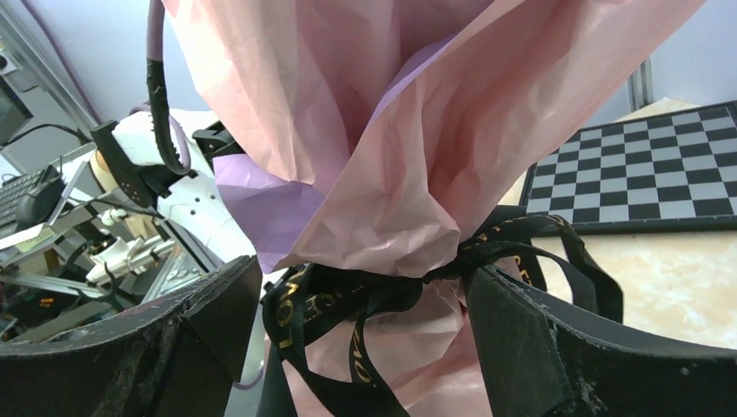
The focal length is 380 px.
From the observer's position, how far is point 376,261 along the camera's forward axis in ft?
0.389

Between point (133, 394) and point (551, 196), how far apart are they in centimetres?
66.3

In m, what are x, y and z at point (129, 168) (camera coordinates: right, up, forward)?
(-0.296, 0.053, 0.461)

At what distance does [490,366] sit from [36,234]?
2.392ft

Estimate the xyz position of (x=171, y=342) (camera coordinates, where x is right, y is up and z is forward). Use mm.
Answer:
(-43, -29, 82)

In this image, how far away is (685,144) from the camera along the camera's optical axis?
0.590 m

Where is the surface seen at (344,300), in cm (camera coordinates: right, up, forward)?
(-0.9, -3.2, 13.7)

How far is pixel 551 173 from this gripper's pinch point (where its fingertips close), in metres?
0.636

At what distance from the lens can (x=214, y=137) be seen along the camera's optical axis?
1.074ft

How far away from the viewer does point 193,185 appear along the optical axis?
1.642ft

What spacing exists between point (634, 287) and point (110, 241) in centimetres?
148.4

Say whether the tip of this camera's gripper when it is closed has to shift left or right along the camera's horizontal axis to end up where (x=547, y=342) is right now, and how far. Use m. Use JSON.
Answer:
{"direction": "right", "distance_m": 0.043}

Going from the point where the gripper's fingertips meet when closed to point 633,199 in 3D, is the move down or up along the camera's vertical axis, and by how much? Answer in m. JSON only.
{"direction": "up", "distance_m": 0.038}

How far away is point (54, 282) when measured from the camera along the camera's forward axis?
94.79 inches

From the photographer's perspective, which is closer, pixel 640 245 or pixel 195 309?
pixel 195 309

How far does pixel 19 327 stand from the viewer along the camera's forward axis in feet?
8.681

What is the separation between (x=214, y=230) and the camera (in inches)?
19.74

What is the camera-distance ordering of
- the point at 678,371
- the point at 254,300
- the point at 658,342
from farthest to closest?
the point at 254,300, the point at 658,342, the point at 678,371

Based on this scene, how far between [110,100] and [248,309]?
2.412 ft

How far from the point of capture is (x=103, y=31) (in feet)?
2.037

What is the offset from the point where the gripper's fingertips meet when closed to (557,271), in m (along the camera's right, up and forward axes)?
(0.269, -0.064, 0.376)

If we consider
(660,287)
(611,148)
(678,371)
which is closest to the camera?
(678,371)

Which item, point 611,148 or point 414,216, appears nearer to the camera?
point 414,216

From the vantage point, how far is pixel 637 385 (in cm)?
5.4

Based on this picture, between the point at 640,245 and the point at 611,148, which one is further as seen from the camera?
the point at 611,148

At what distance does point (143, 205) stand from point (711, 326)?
673 mm

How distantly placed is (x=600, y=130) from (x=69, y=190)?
0.969 m
